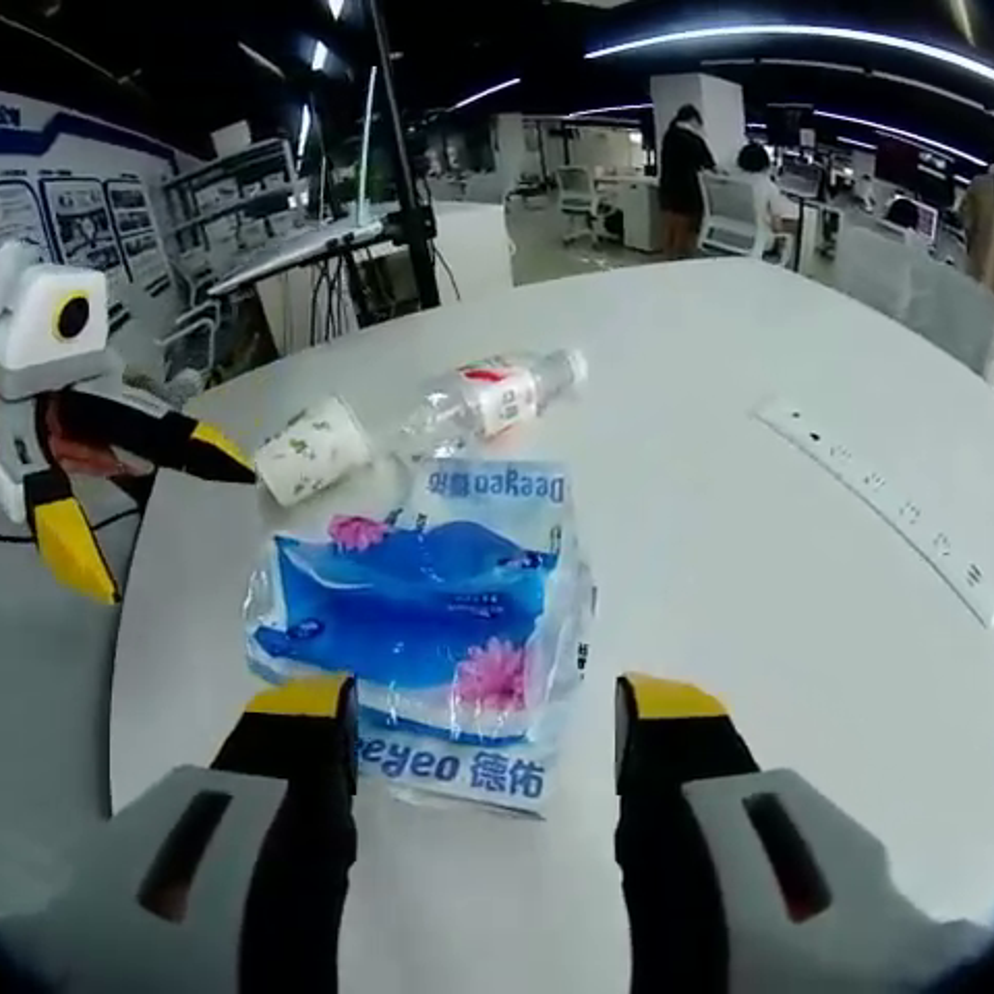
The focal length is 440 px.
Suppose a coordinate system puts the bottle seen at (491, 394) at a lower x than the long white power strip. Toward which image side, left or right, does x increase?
right

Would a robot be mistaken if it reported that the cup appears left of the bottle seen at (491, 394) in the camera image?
no

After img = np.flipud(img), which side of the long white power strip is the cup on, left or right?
left

